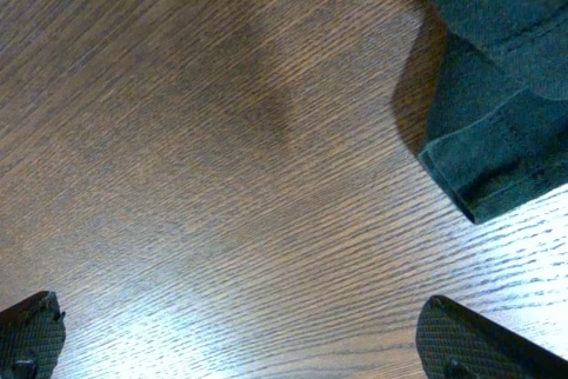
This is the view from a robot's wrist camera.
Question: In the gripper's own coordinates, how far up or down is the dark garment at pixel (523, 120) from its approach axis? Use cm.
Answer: 3.6 cm up

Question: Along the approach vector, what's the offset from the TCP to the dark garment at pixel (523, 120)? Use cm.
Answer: 4.6 cm

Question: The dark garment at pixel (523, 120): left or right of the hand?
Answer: right

